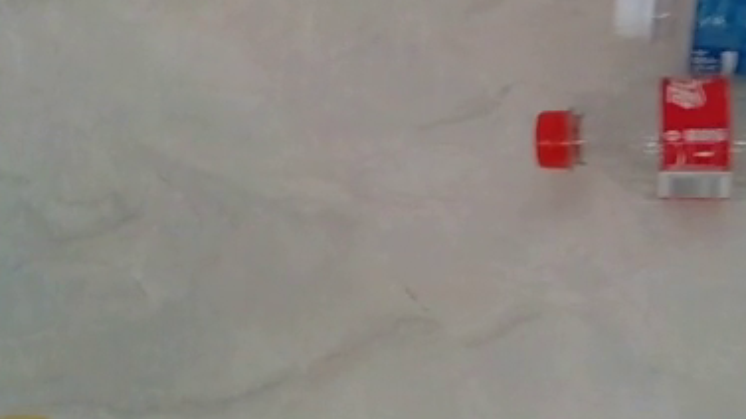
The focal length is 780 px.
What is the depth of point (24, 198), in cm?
51.2
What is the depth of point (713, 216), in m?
0.396
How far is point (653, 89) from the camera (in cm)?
44.1
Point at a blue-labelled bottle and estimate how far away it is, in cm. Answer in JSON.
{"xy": [737, 18], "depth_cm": 38.4}
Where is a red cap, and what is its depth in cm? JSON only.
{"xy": [557, 133], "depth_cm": 39.1}
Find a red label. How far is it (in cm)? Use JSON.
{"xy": [693, 117], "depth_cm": 35.8}
